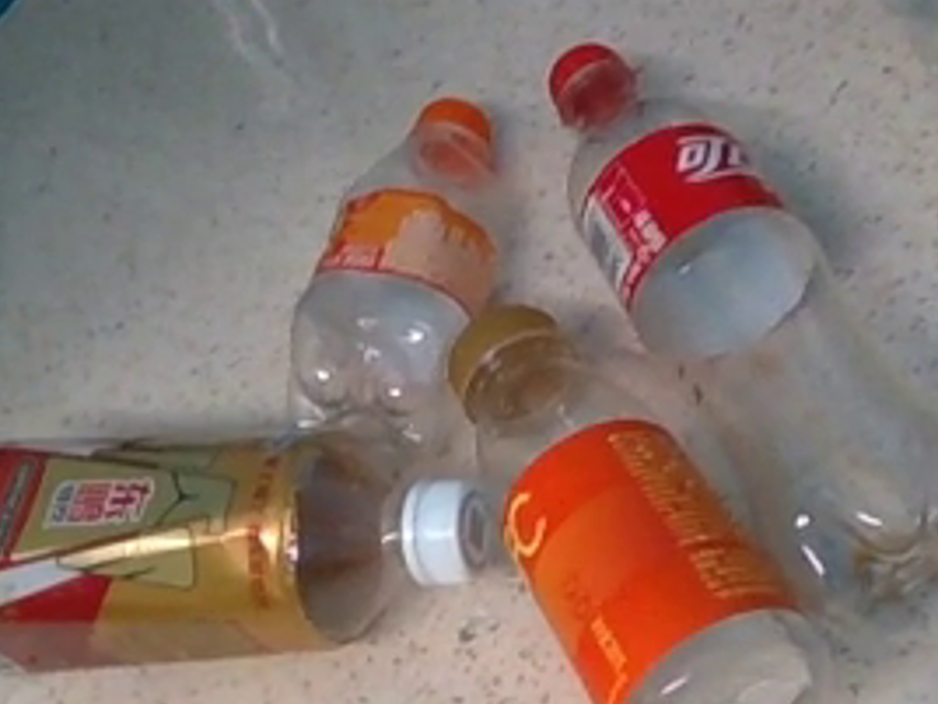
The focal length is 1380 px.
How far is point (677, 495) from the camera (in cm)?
36.1
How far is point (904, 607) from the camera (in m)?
0.38
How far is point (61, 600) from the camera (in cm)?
39.6
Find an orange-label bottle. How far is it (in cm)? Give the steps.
Position in the image: (628, 544)
Edge pixels: (544, 609), (718, 497)
Size in pixels = √((718 − 544)² + (609 − 497)²) = 207 px
True size ≈ 5.4 cm
Depth = focal length × true size ÷ size in pixels = 1380 × 5.4 ÷ 207 = 36.0 cm
